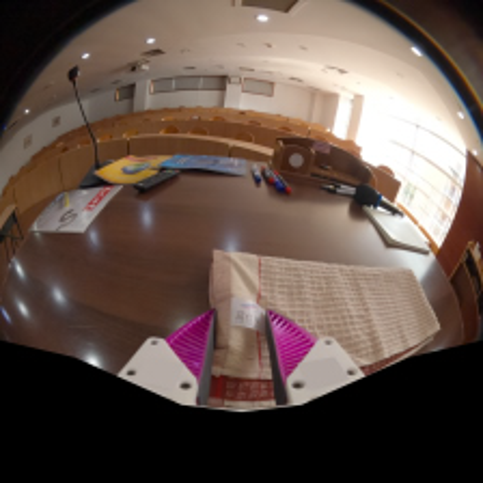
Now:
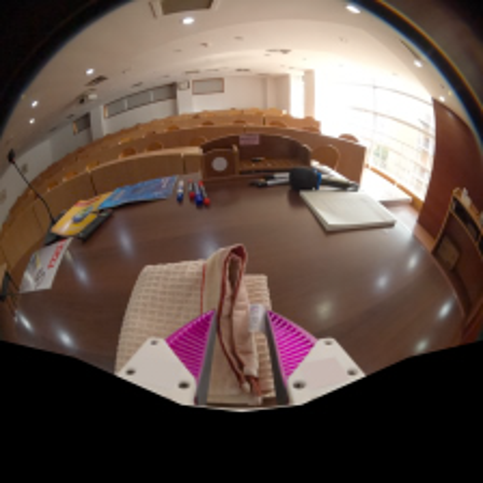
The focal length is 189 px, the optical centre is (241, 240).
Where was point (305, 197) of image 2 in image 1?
[369, 212]
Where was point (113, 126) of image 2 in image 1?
[156, 102]
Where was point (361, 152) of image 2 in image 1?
[395, 186]
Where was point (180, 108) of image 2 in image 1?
[226, 102]
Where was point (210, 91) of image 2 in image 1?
[259, 92]
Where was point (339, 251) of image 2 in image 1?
[399, 261]
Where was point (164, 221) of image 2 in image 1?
[247, 195]
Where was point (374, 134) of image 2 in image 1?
[407, 172]
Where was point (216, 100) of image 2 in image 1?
[264, 102]
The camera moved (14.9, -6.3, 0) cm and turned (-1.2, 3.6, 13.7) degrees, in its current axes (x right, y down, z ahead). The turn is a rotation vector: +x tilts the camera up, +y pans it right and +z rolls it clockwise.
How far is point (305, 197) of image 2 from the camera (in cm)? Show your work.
In image 1: (369, 212)
Lens distortion: too large to triangulate
Depth by eye: about 49.5 cm
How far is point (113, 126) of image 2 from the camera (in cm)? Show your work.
In image 1: (156, 102)
Lens distortion: too large to triangulate
Depth by eye: about 475.9 cm
